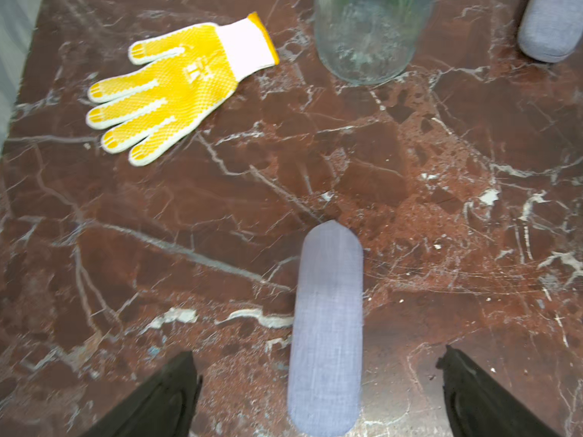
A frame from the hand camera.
Looking at the eyeglass case at (326, 328) and point (133, 281), the camera sits closer to the eyeglass case at (326, 328).
The estimated distance from the eyeglass case at (326, 328) to point (162, 130) is 0.266 meters.
The scene depth at point (162, 130) is 0.306 meters.
The distance from the camera to point (459, 55) comes out to 0.296 meters.
Between point (533, 190) and point (459, 55), the distance is 0.176 meters.
